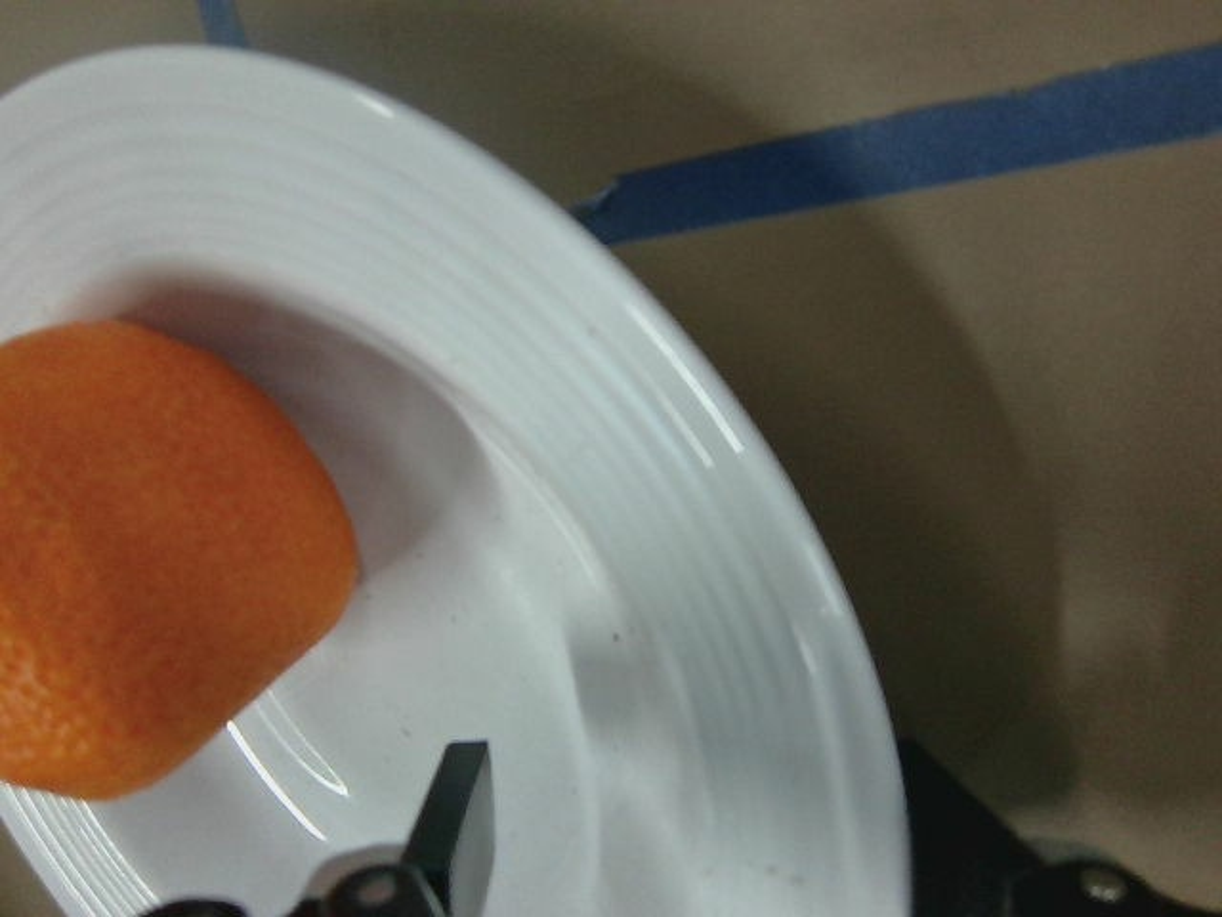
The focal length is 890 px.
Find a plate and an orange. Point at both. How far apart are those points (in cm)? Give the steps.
Plate: at (701, 686), depth: about 12.4 cm
Orange: at (180, 545), depth: about 12.9 cm
Offset in the image plane: about 7.7 cm
Depth offset = 12.9 - 12.4 = 0.5 cm
Straight-line distance = sqrt(offset in the image plane^2 + depth offset^2) = sqrt(7.7^2 + 0.5^2) = 7.7 cm
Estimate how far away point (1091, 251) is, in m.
0.109
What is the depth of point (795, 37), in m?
0.116
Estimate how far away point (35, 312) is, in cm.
16.0
